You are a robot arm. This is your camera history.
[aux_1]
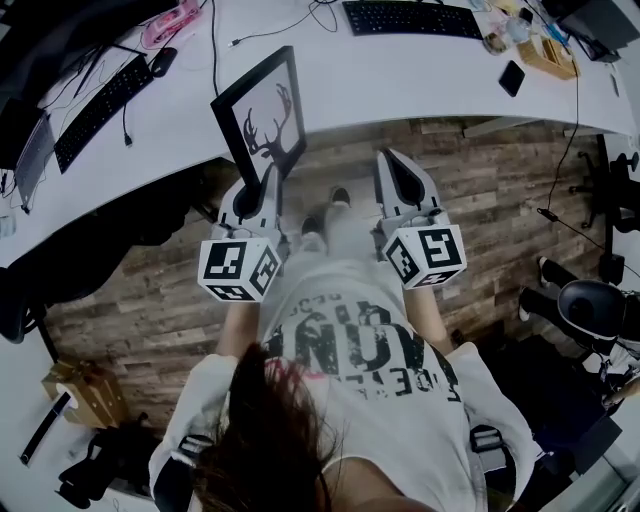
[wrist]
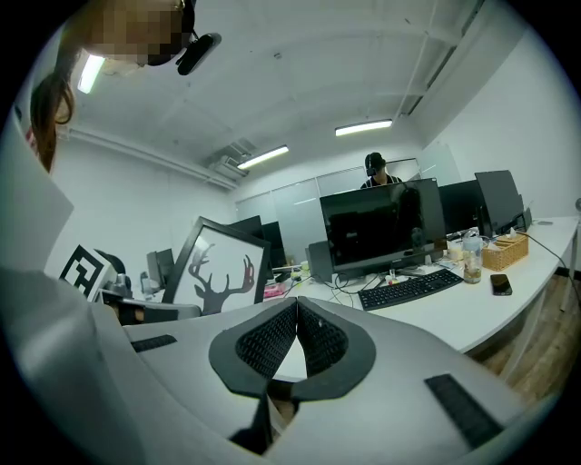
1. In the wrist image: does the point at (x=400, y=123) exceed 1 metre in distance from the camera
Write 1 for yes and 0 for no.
1
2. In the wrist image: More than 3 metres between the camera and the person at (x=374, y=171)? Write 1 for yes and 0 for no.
0
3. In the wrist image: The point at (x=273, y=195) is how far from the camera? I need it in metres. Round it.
3.4 metres from the camera.
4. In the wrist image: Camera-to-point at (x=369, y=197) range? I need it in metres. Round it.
Approximately 0.6 metres.
